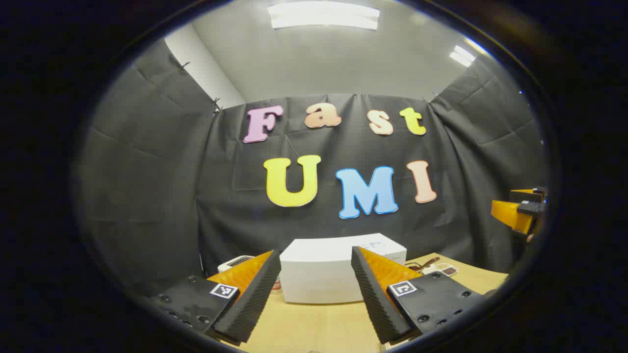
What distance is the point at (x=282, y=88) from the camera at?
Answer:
Roughly 226.8 centimeters.
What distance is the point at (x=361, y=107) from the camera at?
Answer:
Roughly 106.6 centimeters.
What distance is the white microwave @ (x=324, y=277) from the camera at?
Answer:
Roughly 40.5 centimeters.
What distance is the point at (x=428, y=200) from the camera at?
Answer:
Roughly 80.7 centimeters.
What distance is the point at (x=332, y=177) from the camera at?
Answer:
Roughly 91.7 centimeters.
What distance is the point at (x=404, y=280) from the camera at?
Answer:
Roughly 6.7 centimeters.
